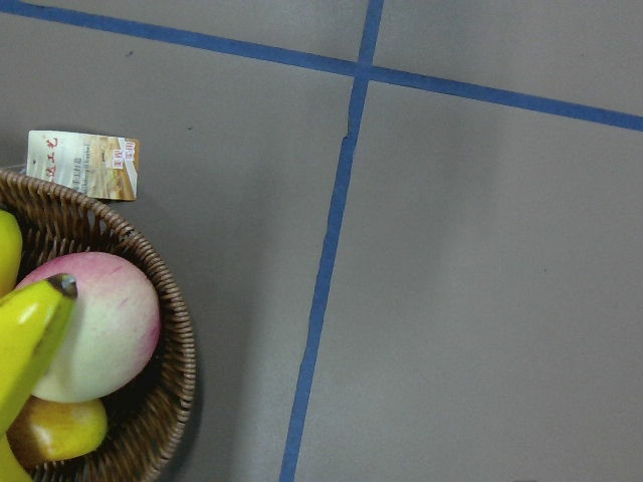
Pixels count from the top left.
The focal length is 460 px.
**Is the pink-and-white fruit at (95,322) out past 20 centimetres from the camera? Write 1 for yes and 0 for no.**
1

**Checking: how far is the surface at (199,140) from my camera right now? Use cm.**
It's about 32.0 centimetres away.

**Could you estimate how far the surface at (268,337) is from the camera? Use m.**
I'd say 0.324 metres.

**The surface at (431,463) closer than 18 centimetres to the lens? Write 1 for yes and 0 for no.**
0

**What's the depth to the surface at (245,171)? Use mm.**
Around 321 millimetres.

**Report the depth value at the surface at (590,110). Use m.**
Somewhere near 0.323 metres.

